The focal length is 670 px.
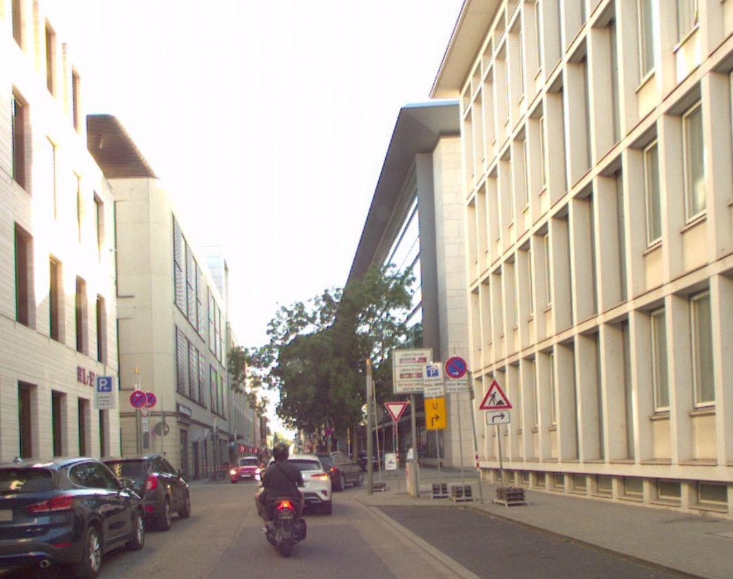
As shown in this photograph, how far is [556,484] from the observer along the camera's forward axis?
59.3 feet

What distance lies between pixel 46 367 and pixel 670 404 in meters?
15.8

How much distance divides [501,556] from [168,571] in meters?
4.51

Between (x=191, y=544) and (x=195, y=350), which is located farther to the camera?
(x=195, y=350)

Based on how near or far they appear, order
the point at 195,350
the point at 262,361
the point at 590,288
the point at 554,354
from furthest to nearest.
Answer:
the point at 195,350 → the point at 262,361 → the point at 554,354 → the point at 590,288

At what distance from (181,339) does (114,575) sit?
36.0 m

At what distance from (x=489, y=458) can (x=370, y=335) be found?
57.2 ft

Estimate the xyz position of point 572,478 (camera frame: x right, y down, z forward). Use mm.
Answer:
(5179, 4769, 16929)

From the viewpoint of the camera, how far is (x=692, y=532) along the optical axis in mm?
9550

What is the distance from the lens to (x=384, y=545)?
10303 mm

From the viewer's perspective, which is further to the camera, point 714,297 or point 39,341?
point 39,341

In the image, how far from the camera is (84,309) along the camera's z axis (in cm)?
2295

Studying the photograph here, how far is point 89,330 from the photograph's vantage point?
75.1ft

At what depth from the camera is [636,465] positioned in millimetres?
13448

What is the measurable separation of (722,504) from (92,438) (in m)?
18.9

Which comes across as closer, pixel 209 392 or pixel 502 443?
pixel 502 443

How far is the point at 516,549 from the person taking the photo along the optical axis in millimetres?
9402

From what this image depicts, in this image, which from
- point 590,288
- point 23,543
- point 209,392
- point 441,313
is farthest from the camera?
point 209,392

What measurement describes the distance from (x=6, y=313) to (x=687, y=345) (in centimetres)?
1502

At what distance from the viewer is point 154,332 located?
38.5 metres

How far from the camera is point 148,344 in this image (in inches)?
1507

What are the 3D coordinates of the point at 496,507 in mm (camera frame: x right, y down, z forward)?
(2841, 4749, 14429)

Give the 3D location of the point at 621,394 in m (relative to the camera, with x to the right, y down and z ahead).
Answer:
(5.42, 2.29, 14.87)
